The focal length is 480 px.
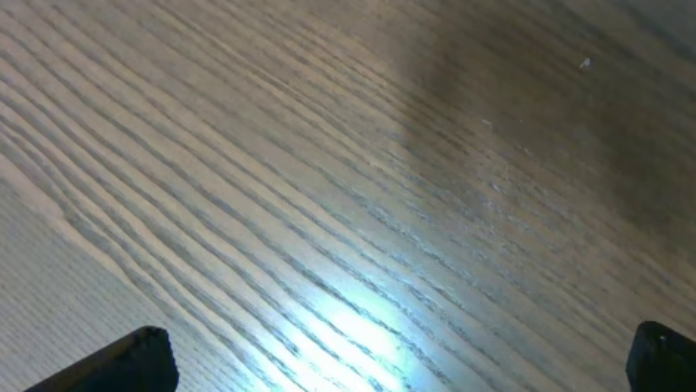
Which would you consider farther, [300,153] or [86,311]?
[86,311]

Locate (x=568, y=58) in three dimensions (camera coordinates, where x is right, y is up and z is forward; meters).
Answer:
(0.082, 0.051, 0.170)

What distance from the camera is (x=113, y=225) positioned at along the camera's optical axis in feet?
0.734

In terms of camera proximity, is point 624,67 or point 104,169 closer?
point 624,67

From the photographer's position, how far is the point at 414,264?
7.48 inches

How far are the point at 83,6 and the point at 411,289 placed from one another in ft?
0.624

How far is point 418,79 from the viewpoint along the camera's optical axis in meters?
0.185

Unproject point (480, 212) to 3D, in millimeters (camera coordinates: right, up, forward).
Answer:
(52, -6, 182)

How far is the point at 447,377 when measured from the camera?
0.623 feet

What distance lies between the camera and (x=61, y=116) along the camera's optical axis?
8.94 inches

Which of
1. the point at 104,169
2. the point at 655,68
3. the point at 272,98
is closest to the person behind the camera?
the point at 655,68

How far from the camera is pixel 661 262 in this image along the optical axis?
167 millimetres

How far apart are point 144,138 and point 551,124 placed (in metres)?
0.171

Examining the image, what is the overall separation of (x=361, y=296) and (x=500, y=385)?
0.211 ft

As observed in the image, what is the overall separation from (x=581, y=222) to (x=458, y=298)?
0.180 feet

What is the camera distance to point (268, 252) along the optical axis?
205 millimetres

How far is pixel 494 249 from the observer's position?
182 mm

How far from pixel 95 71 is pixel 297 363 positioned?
0.512ft

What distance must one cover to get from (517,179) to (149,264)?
0.529 ft

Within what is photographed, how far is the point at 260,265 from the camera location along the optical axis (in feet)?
0.678

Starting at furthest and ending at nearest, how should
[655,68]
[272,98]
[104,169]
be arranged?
[104,169] → [272,98] → [655,68]

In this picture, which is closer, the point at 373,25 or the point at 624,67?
the point at 624,67

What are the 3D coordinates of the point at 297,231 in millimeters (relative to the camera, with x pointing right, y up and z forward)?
(-20, -15, 202)
